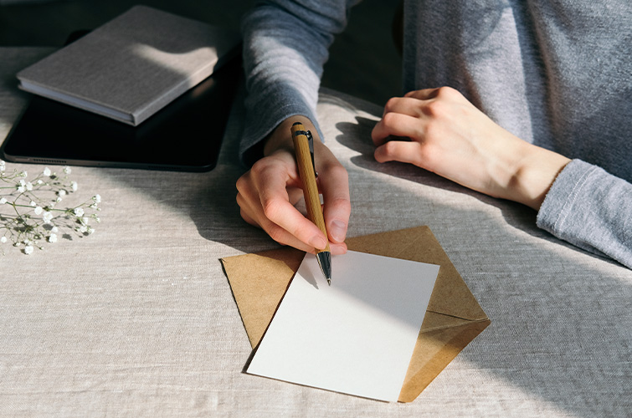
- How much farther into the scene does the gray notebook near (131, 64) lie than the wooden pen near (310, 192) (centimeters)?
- 14.1 cm.
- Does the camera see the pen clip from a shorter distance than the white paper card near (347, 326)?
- No.
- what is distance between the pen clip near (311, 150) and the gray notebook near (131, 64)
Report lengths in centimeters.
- 20.6 cm.
